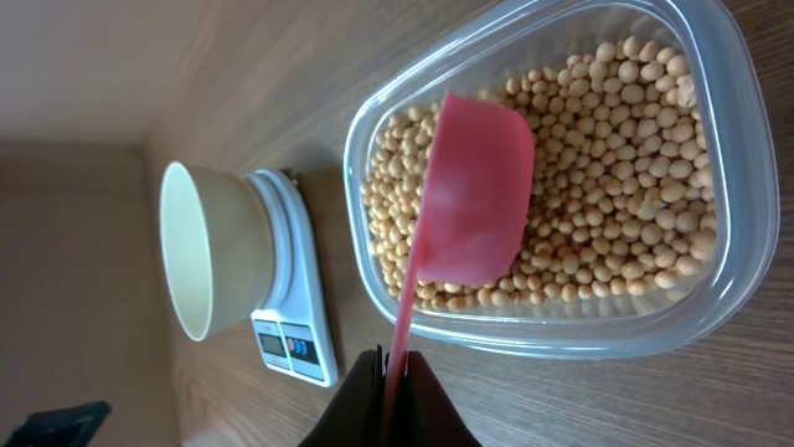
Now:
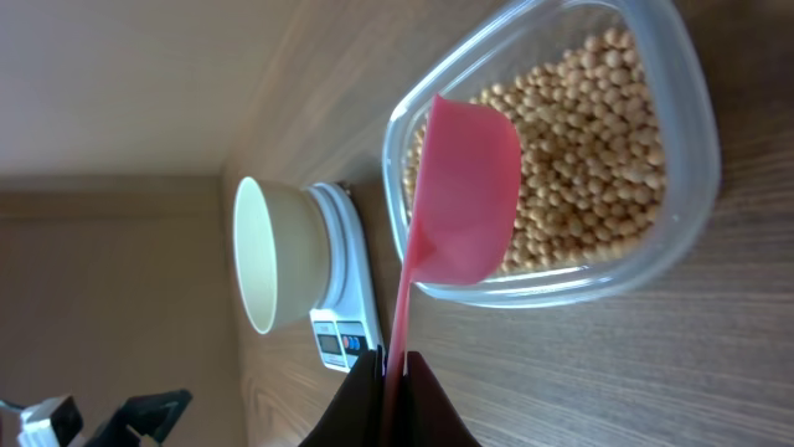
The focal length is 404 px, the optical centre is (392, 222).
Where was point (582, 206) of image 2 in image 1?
[578, 239]
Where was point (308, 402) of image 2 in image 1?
[247, 400]
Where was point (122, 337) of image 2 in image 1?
[25, 329]
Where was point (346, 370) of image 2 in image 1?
[292, 373]
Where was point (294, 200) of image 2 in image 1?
[232, 192]
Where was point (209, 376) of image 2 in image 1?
[134, 367]
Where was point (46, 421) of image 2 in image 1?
out of view
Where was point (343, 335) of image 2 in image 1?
[287, 338]
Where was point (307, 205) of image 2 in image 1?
[247, 198]
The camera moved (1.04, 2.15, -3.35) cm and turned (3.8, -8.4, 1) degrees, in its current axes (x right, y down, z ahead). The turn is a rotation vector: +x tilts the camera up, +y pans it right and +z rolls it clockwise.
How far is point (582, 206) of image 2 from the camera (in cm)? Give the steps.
Same point in image 1: (578, 239)
Lens distortion: small
With the camera's turn undone = (578, 239) rotated by (-3.8, 8.4, -1) degrees = (657, 265)
Parallax in x = 657 − 582 = 75 px
Pixels from centre = 657 − 392 = 265 px
Depth = (focal length × move right − pixels from centre × move ahead) ÷ parallax = (404 × 1.04 − 265 × (-3.35)) ÷ 75 = (420.16 − (-887.75)) ÷ 75 = 1307.91 ÷ 75 = 17.4 cm
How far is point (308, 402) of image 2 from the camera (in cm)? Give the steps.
Same point in image 1: (247, 400)
Lens distortion: small
With the camera's turn undone = (247, 400) rotated by (-3.8, 8.4, -1) degrees = (311, 427)
Parallax in y = 427 − 402 = 25 px
Pixels from centre = 427 − 222 = 205 px
Depth = (focal length × move down − pixels from centre × move ahead) ÷ parallax = (404 × 2.15 − 205 × (-3.35)) ÷ 25 = (868.6 − (-686.75)) ÷ 25 = 1555.35 ÷ 25 = 62.2 cm
